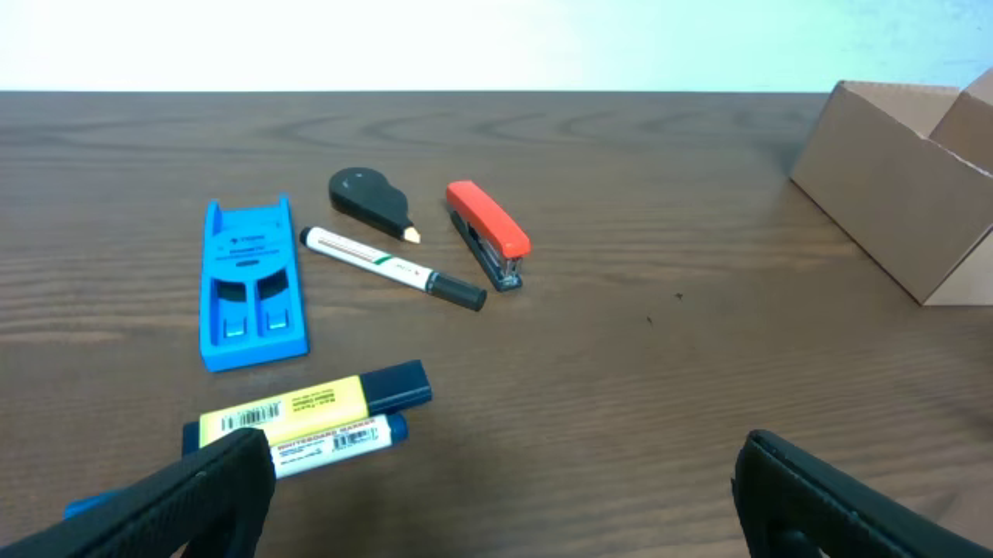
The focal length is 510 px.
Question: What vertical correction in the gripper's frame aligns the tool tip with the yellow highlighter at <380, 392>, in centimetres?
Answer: It's 9.2 cm down.

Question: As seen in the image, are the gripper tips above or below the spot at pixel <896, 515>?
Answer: The gripper tips appear above the spot at pixel <896, 515> in the image.

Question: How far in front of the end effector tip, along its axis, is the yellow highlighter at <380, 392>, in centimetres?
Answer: 13.3 cm forward.

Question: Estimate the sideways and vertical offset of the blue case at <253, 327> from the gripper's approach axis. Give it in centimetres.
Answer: Move 13.5 cm left and 7.2 cm down.

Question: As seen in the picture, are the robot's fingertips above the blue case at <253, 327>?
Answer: No.

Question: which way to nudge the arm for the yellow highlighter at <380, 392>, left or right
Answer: My answer: left.

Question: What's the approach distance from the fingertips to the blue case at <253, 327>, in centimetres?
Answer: Roughly 16.4 cm.

